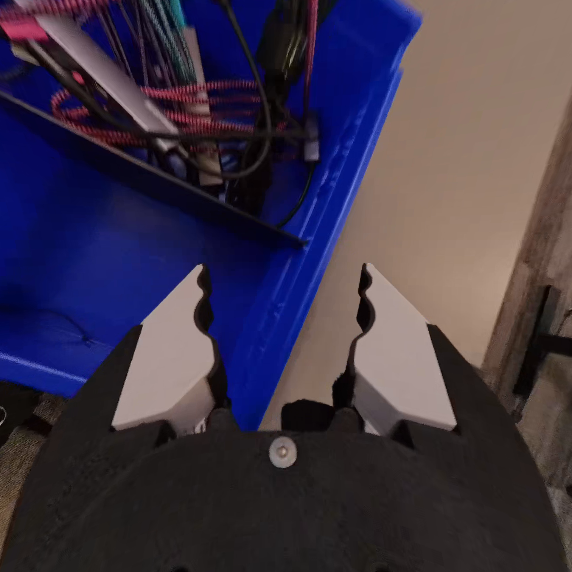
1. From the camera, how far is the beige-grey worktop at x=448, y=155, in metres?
0.263 m
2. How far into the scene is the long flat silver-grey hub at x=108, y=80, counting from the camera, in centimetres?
12.5 cm
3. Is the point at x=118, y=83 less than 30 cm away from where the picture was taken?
yep
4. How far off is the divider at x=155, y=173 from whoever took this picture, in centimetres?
13.4 cm
